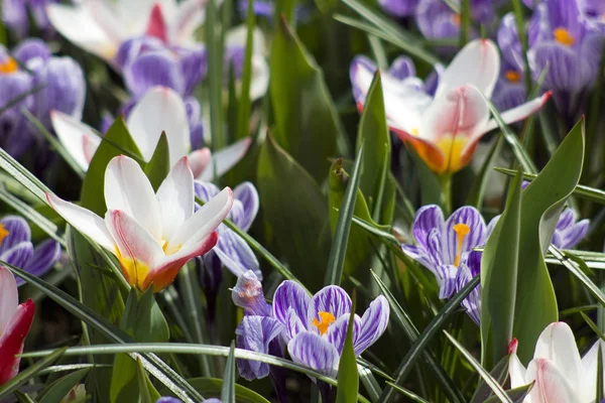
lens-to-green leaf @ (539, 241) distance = 0.50 m.
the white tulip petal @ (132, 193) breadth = 0.02 m.
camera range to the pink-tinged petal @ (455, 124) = 0.60 m.
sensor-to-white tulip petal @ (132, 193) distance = 0.52 m.
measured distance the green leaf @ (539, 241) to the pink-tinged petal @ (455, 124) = 0.12 m.
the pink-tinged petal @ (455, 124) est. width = 0.03 m.
